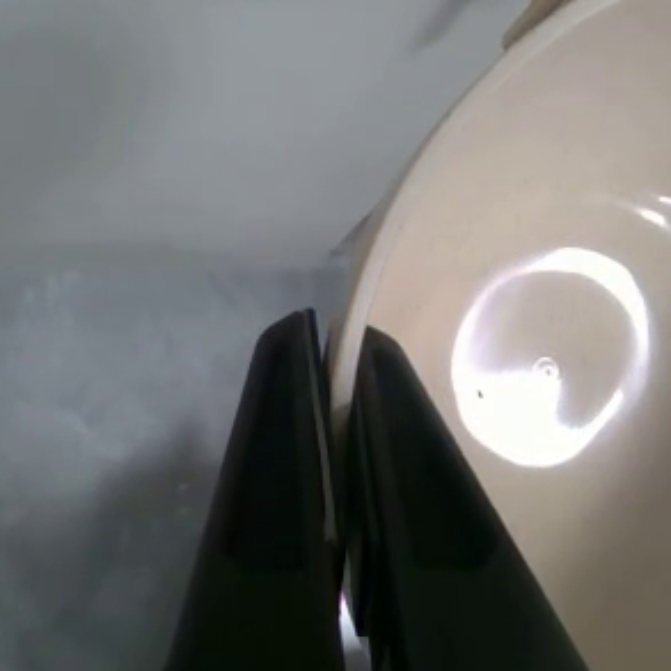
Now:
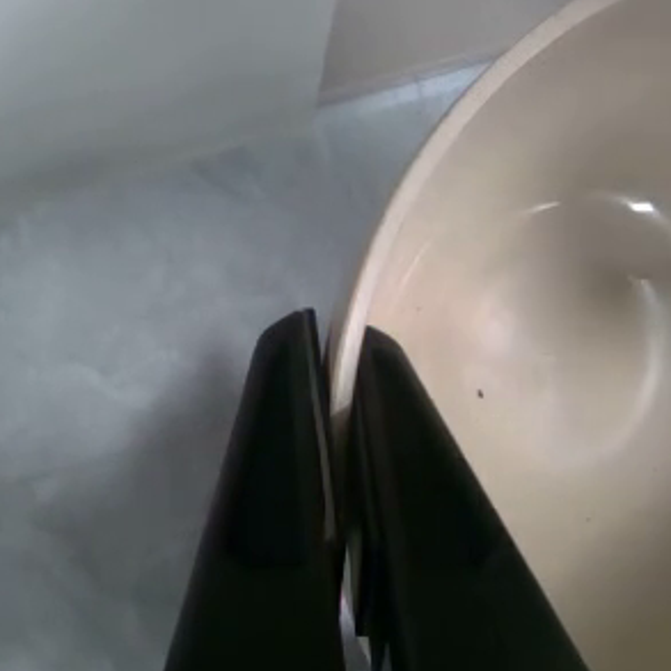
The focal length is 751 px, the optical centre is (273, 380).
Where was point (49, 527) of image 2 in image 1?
[5, 551]
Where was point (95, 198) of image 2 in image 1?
[118, 278]
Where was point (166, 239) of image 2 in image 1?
[167, 324]
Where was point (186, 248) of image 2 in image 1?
[183, 335]
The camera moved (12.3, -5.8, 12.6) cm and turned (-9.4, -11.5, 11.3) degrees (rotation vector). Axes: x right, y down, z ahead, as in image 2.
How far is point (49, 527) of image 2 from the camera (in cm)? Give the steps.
Match in image 1: (5, 551)
Lens distortion: small
Without the rotation = (5, 551) rotated by (9.4, 11.5, -11.3) degrees = (193, 452)
Parallax in x = 193 - 49 = 144 px
Pixels from centre = 193 - 273 = -80 px
Depth = (focal length * move right - pixels from centre * move ahead) / parallax = (751 * 12.3 - (-80) * 12.6) / 144 = (9237.3 - (-1008)) / 144 = 10245.3 / 144 = 71.1 cm
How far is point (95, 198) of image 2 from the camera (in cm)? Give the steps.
Match in image 1: (118, 278)
Lens distortion: small
Without the rotation = (118, 278) rotated by (9.4, 11.5, -11.3) degrees = (238, 171)
Parallax in x = 238 - 95 = 143 px
Pixels from centre = 238 - 273 = -35 px
Depth = (focal length * move right - pixels from centre * move ahead) / parallax = (751 * 12.3 - (-35) * 12.6) / 143 = (9237.3 - (-441)) / 143 = 9678.3 / 143 = 67.7 cm
